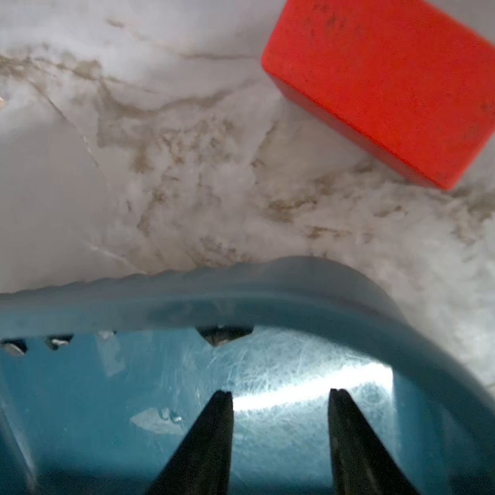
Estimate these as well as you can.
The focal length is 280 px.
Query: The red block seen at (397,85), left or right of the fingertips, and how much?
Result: Right by 1 inch.
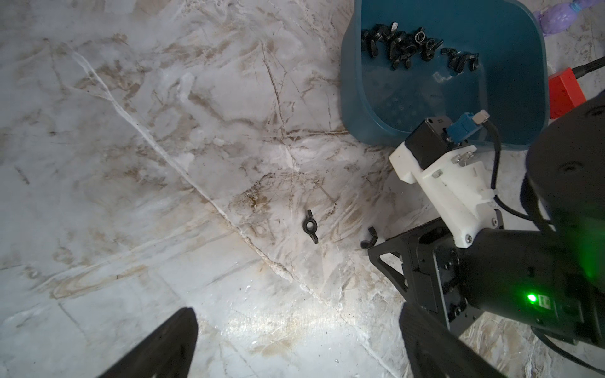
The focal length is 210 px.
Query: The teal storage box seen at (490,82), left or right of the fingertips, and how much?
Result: Right by 10 inches.
